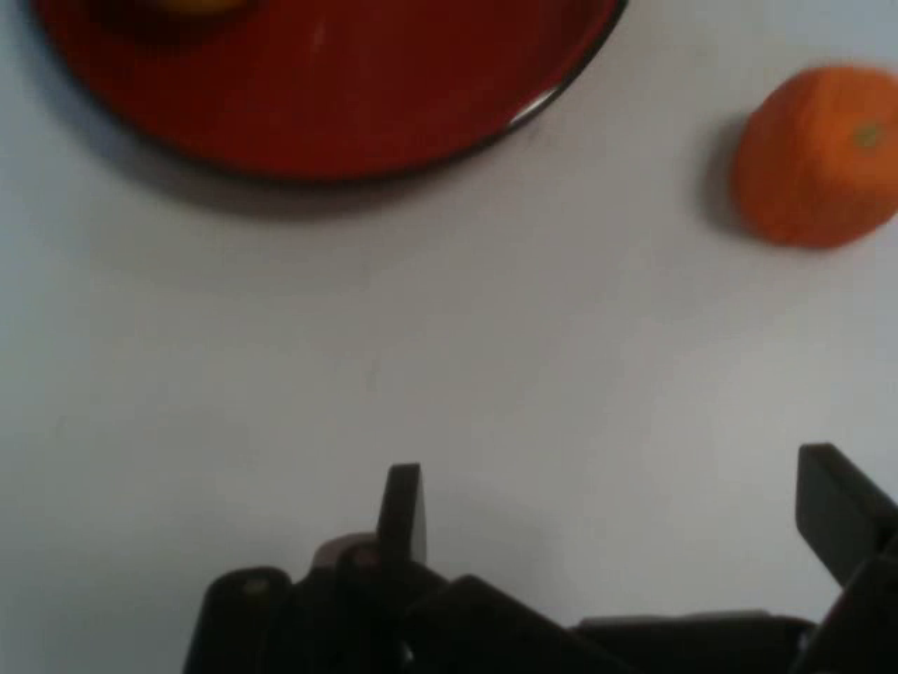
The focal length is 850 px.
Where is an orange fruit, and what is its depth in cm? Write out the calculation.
Location: (818, 156)
Edges: (813, 68), (813, 247)
Apparent size = 247 − 68 = 179 px
Real size ≈ 6.6 cm
Depth = focal length × real size ÷ apparent size = 850 × 6.6 ÷ 179 = 31.3 cm
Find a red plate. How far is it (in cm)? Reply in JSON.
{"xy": [351, 83], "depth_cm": 32.4}
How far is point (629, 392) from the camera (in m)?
0.32
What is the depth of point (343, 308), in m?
0.32
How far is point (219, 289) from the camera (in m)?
0.32
